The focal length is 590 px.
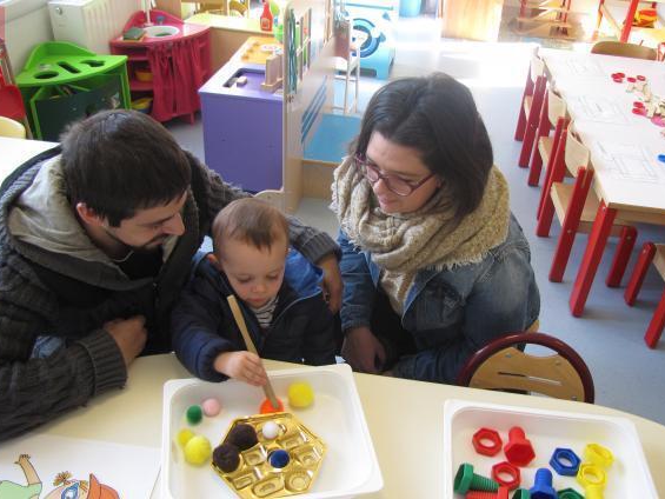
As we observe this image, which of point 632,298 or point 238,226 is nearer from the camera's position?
point 238,226

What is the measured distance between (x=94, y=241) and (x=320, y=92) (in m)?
2.27

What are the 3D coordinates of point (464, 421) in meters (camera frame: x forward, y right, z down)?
(0.94, 0.21, 0.27)

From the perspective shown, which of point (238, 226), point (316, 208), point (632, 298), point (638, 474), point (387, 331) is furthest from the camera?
point (316, 208)

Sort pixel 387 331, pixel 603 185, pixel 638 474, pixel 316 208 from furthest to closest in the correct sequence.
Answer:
pixel 316 208
pixel 603 185
pixel 387 331
pixel 638 474

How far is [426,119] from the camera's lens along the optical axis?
103 cm

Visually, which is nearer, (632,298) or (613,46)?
(632,298)

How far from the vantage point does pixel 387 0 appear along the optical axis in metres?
4.89

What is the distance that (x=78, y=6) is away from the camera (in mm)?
2881

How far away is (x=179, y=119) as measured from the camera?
3.60m

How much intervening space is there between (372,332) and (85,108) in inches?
78.8

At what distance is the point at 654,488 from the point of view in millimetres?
830

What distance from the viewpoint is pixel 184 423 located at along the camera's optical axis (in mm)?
917

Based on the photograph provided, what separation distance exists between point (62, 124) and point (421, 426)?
7.75ft

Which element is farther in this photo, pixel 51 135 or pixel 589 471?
pixel 51 135

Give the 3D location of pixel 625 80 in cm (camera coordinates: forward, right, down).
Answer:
(291, 142, -82)

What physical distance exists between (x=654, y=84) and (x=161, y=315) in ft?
8.98

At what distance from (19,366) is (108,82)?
7.45ft

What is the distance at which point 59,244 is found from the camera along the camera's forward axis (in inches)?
36.1

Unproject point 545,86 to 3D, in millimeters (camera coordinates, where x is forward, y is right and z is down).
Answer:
(3098, 1102, -844)

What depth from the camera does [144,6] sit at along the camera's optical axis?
3.48m

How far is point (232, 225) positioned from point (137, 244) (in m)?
0.16

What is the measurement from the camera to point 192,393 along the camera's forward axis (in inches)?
37.1
